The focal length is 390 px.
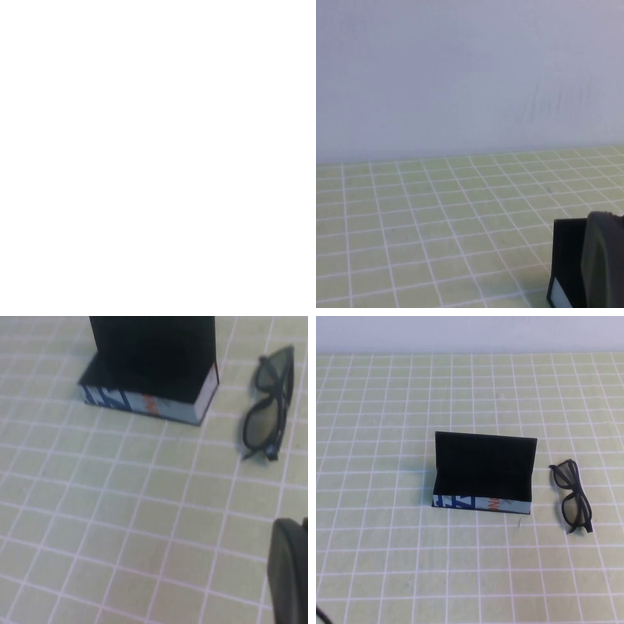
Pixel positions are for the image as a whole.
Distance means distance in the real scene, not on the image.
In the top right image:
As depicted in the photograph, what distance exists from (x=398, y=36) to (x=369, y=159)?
0.762 feet

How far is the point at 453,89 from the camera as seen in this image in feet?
2.294

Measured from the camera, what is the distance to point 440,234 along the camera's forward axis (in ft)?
1.798

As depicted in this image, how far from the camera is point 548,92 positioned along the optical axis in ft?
2.487

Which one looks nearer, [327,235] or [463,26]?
[327,235]

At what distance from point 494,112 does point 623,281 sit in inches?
26.76

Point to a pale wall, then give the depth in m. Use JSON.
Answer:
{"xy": [459, 77], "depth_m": 0.690}

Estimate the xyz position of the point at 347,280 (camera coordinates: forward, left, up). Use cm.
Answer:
(45.7, 14.4, -14.9)

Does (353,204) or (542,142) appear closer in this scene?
(353,204)

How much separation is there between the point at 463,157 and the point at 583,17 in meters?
0.337

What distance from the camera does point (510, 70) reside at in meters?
0.712

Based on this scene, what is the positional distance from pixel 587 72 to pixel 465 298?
0.509m

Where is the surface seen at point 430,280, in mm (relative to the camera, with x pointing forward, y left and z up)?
(468, 48, -153)

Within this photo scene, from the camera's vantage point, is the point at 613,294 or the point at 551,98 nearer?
the point at 613,294

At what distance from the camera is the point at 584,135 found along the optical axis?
33.06 inches

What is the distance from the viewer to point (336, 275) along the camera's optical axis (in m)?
0.463

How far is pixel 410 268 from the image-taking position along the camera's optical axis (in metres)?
0.483

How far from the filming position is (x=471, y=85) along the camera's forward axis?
70.5cm

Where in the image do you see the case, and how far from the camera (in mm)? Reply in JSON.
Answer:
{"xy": [562, 256], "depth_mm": 415}
